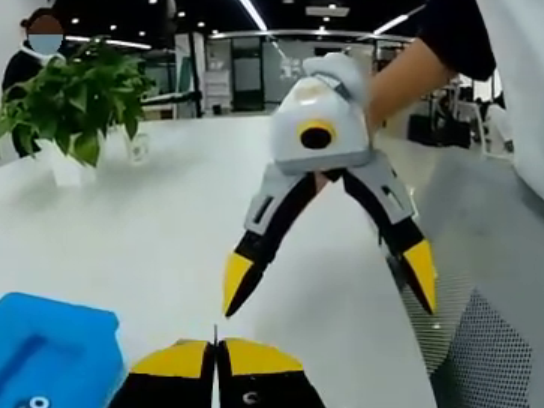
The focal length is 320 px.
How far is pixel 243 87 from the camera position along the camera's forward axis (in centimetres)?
545.3

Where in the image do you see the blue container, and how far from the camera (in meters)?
(12,380), 0.165 meters

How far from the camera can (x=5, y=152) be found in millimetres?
2024

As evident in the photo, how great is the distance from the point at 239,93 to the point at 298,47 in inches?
56.87

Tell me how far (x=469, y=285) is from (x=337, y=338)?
0.479ft

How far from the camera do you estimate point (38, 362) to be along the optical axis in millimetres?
192

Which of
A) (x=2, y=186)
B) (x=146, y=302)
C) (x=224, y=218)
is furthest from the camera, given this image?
(x=2, y=186)

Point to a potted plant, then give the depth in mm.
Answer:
[78, 107], 483 mm

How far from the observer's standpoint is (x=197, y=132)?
4.195 ft

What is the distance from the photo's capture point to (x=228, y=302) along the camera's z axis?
0.232m

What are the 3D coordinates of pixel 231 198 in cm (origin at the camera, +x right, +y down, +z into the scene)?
(-7.4, -1.0, 57.8)

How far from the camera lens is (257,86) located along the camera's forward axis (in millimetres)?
5455

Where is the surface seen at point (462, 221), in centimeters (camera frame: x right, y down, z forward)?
(21.4, 2.0, 30.6)

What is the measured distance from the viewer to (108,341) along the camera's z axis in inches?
7.60

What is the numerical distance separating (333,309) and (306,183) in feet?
0.426

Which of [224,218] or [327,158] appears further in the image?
[224,218]

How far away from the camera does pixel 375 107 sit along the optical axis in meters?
0.308

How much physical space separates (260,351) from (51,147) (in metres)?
0.711
